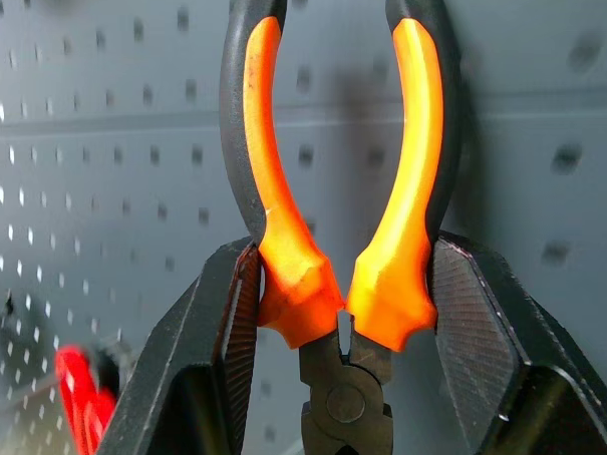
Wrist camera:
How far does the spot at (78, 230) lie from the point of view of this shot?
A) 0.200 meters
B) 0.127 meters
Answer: A) 0.200 meters
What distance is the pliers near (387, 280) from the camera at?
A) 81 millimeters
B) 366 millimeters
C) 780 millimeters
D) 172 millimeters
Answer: A) 81 millimeters
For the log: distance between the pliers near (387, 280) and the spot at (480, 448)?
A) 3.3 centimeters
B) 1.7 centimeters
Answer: A) 3.3 centimeters
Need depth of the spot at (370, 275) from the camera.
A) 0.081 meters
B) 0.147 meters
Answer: A) 0.081 meters
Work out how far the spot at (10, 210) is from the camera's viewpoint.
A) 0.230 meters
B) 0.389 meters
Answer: A) 0.230 meters
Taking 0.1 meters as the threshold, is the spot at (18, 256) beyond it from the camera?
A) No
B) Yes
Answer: B) Yes
